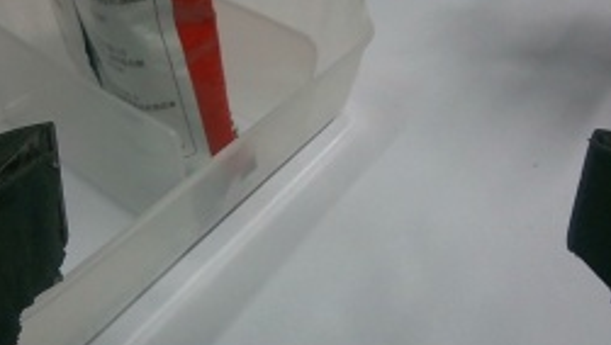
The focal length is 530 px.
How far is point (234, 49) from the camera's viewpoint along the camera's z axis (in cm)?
24.4

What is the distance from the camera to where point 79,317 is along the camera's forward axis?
155 mm

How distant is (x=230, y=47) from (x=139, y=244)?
0.389 feet

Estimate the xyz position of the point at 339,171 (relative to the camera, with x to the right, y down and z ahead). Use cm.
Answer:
(1.6, -0.1, 25.5)

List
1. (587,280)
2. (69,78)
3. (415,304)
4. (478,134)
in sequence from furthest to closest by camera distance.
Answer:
(478,134) → (587,280) → (415,304) → (69,78)

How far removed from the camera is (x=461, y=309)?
211mm

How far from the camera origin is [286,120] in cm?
21.4

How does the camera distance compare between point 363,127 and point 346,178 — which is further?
point 363,127

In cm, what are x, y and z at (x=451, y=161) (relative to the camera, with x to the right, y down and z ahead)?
(7.3, -0.6, 27.2)

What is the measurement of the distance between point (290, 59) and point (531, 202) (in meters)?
0.13

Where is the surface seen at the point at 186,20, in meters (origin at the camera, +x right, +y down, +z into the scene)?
(-0.034, -0.044, 0.147)

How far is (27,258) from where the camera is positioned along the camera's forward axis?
75mm

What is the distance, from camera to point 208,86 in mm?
167

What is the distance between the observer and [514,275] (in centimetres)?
22.7

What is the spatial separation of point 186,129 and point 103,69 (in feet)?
0.11

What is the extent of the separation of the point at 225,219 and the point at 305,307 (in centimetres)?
5.1

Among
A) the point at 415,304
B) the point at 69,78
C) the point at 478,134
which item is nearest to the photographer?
the point at 69,78

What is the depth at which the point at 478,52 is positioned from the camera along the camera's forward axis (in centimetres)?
35.6

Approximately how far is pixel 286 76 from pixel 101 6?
0.11 m

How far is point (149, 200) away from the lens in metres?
0.20

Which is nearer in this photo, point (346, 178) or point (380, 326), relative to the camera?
point (380, 326)

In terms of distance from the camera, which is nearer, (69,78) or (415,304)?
(69,78)

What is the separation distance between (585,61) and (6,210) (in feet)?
1.25
